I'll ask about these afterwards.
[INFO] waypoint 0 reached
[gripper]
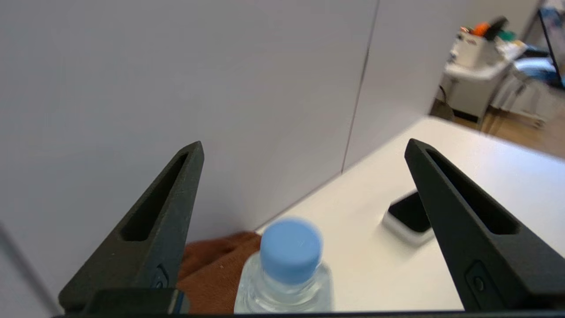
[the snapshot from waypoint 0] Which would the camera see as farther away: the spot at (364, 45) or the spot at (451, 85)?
the spot at (451, 85)
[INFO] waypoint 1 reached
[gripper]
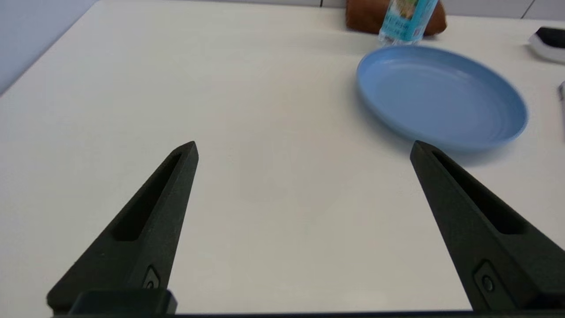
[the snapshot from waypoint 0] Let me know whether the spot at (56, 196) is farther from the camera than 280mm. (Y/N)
N
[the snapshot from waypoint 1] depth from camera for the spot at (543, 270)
65mm
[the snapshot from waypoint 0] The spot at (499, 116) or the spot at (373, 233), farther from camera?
the spot at (499, 116)
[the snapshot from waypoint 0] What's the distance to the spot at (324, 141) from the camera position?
421mm
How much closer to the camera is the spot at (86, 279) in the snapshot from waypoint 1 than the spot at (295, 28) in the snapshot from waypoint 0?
220mm
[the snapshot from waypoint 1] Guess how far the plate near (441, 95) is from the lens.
381mm
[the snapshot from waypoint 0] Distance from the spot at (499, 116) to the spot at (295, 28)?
2436mm
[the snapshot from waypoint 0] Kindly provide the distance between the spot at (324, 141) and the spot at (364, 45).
141mm
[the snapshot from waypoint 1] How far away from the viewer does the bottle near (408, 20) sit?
413mm
